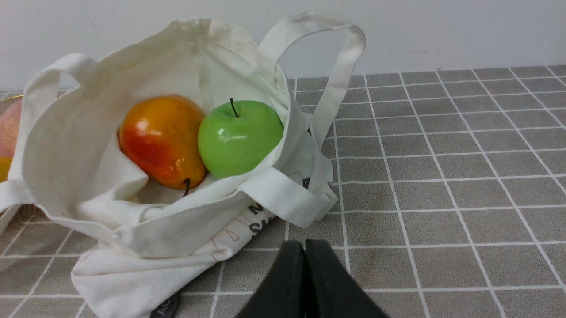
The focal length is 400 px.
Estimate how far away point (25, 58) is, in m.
0.566
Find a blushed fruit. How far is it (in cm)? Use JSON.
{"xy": [161, 139], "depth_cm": 34.4}
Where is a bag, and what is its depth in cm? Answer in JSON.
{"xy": [132, 229], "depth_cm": 24.8}
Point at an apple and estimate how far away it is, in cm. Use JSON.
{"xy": [239, 136], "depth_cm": 32.5}
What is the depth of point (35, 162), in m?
0.299
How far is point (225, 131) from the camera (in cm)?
32.7
